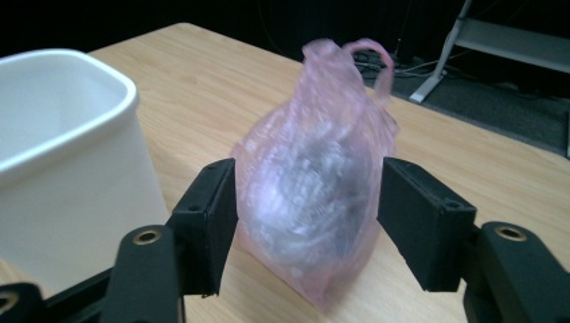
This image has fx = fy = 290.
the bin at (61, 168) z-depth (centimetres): 16.1
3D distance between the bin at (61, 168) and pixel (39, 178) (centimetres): 1.0
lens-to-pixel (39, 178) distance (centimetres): 15.5
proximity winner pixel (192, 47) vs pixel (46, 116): pixel (46, 116)
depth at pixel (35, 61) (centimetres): 22.1
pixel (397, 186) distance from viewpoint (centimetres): 8.9
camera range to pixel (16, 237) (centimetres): 16.4
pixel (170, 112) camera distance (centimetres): 44.0
